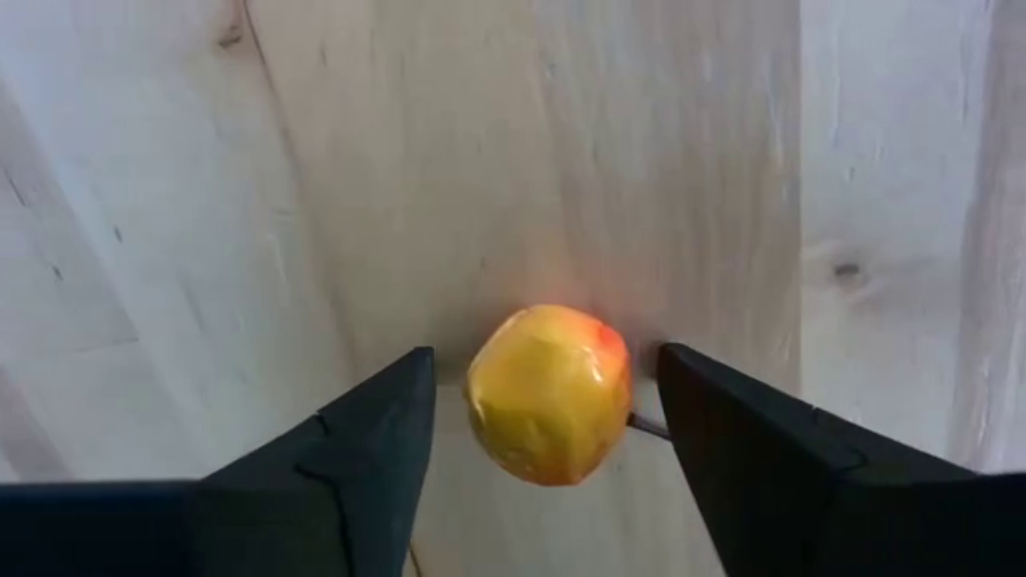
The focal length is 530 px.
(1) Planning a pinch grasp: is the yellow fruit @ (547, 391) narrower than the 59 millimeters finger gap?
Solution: Yes
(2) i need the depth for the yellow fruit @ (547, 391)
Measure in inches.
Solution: About 3.4 inches
